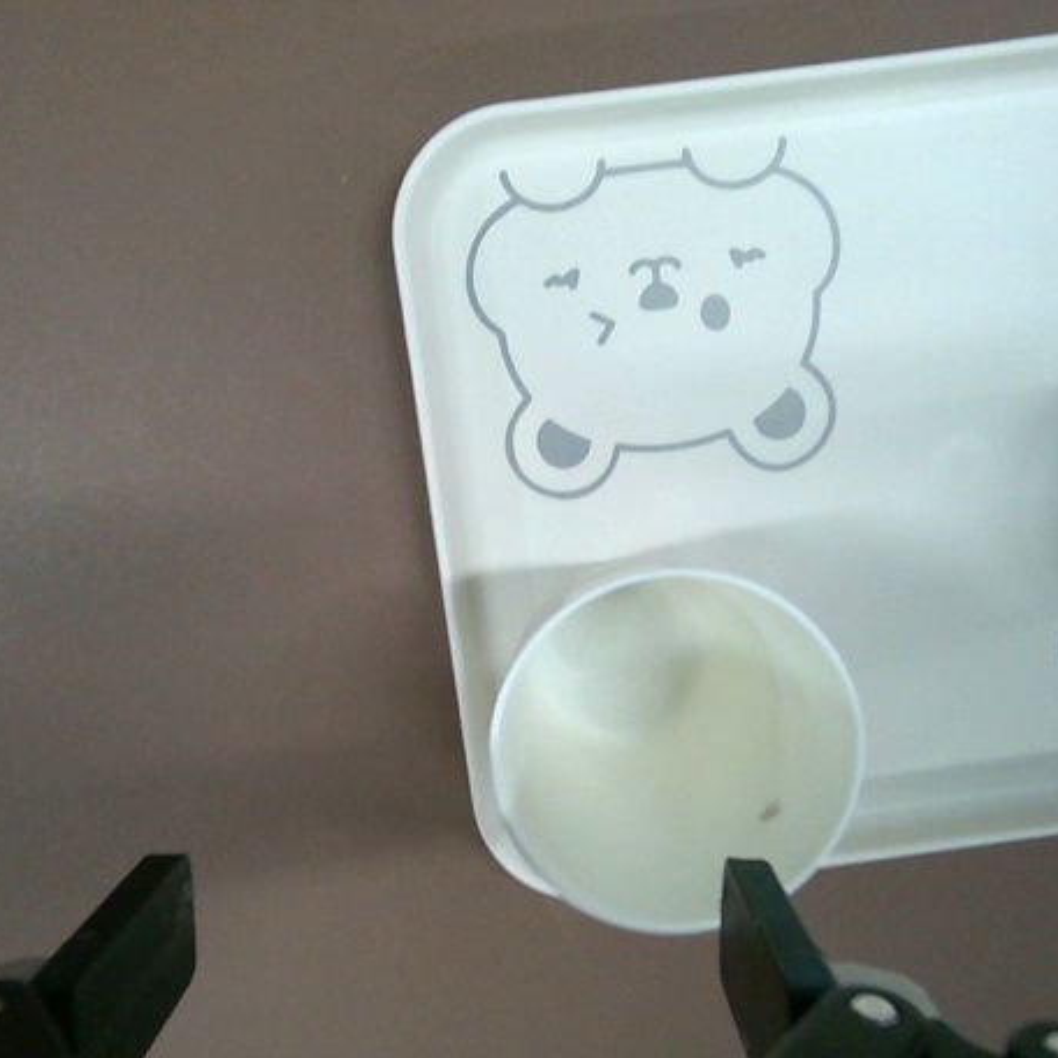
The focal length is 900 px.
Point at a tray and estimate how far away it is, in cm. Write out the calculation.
Location: (970, 349)
Edges: (812, 67), (912, 852)
Size in the image = sqrt((912 - 812)^2 + (852 - 67)^2) = 791 px
Actual size: about 22.4 cm
Depth = focal length * actual size / size in the image = 900 * 22.4 / 791 = 25.5 cm
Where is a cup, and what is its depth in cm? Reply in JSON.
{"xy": [674, 748], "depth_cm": 26.7}
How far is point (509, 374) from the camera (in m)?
0.25
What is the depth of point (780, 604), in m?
0.25
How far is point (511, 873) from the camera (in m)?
0.27
